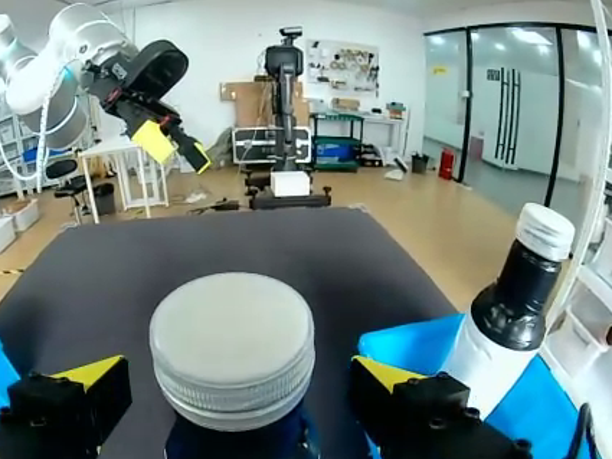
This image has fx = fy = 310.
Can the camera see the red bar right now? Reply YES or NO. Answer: NO
